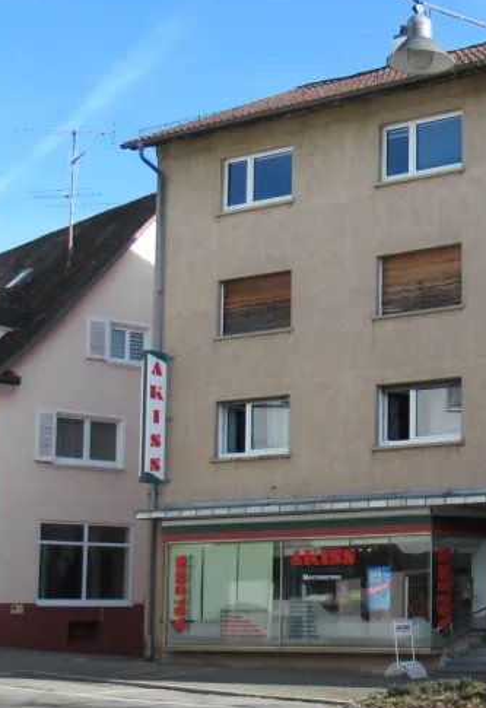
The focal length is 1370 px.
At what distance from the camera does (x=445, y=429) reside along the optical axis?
23575mm

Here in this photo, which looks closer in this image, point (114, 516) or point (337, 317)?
point (337, 317)

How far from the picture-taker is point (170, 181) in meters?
28.3

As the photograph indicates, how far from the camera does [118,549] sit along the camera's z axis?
3341cm

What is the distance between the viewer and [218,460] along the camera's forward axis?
26.3 meters

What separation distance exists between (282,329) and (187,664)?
649cm

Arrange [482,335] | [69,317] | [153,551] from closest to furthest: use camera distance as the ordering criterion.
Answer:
[482,335]
[153,551]
[69,317]

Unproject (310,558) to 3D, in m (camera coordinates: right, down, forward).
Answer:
(1.21, 3.68, 24.77)

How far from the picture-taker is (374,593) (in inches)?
939

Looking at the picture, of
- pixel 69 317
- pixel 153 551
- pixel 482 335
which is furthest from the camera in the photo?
pixel 69 317

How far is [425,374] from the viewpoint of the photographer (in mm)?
23732

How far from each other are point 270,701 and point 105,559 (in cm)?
1468

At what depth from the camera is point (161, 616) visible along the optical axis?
88.3 ft

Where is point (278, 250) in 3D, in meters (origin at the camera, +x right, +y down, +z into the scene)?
(0.67, -1.98, 26.08)

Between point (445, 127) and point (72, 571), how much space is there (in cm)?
1426

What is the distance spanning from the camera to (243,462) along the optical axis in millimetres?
26067

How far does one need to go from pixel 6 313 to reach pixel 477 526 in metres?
14.7

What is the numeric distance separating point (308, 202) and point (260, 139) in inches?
74.9

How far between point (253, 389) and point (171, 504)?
291 cm

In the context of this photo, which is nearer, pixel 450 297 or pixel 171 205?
pixel 450 297

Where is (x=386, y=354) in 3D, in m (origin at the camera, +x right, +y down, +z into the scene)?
(2.54, 0.00, 24.31)

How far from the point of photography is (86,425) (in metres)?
33.0
